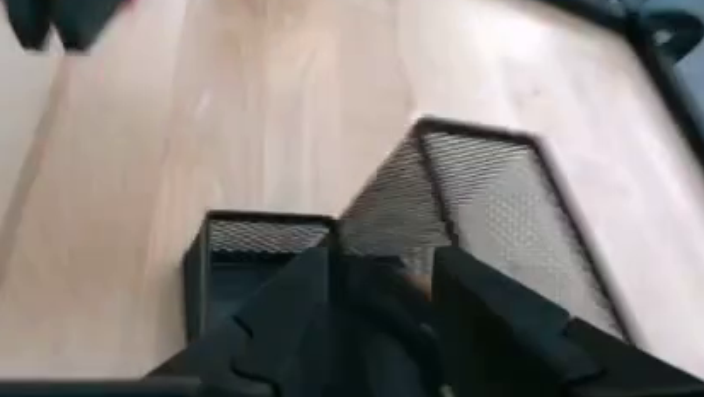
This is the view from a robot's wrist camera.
### Guess how far the point at (401, 235) is from the lens. I need it in centimeters. Round it.
18 cm, roughly.

### What's nearer the camera in this picture, the point at (224, 115) or the point at (634, 51)?
The point at (224, 115) is nearer the lens.

### Tell me the distance between the camera and the point at (55, 293). I need it in centimeters. Round it.
It's 19 cm away.

### how far away is the point at (401, 235) from the point at (169, 244)
I need it in centimeters. Round it.
About 10 cm.

### How far back from the lens is the point at (232, 157)? I need it in centimeters. Round it.
The camera is 25 cm from the point at (232, 157).

### Depth reading at the point at (169, 244)? I need it in centimeters. Round it.
It's about 22 cm away.

